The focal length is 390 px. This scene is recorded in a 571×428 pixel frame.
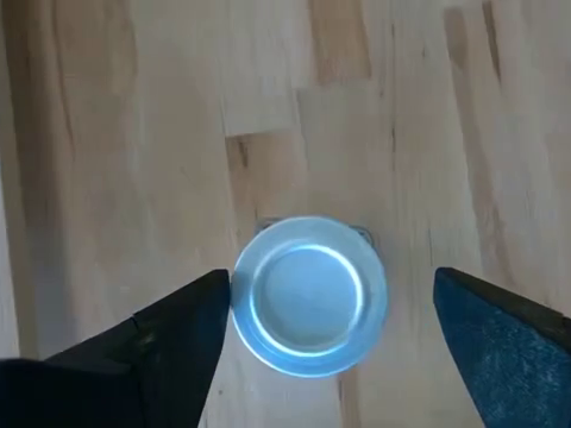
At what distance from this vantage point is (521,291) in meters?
0.206

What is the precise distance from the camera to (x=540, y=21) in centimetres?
21.1

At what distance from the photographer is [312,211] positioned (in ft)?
0.703

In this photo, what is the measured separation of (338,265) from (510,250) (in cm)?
14.9

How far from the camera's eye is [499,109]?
21.0 centimetres

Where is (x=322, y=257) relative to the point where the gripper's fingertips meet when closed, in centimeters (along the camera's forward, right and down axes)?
(-0.3, -0.2, -0.8)

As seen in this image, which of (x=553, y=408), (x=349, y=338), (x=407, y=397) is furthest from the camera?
(x=407, y=397)

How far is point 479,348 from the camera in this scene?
0.082 m

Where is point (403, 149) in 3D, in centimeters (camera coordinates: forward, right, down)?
(21.3, 6.6, -3.6)

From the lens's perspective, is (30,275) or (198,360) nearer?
(198,360)

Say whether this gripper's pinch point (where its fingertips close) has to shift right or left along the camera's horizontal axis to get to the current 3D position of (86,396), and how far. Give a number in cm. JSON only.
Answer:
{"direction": "left", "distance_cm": 3.6}

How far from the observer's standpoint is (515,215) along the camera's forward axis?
8.18 inches

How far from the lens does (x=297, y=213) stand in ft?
0.705

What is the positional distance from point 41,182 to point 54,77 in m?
0.061

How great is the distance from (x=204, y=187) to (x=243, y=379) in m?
0.110

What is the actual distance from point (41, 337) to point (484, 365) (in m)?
0.233

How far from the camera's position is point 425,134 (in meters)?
0.212

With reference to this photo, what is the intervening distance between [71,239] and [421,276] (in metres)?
0.198

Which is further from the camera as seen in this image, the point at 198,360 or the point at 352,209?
the point at 352,209

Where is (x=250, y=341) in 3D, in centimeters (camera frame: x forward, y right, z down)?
(10.8, -1.0, 3.6)

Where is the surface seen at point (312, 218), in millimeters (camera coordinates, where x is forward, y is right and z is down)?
(108, 8, 1)

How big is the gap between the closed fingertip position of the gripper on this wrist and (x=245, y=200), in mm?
116

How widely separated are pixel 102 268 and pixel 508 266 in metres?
0.226

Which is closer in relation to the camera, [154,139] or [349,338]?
[349,338]

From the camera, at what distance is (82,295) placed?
22.0 cm

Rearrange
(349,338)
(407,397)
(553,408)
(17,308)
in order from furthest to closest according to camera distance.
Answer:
(407,397), (17,308), (349,338), (553,408)

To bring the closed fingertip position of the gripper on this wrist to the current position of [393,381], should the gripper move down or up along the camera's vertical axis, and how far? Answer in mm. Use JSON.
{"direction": "down", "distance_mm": 72}
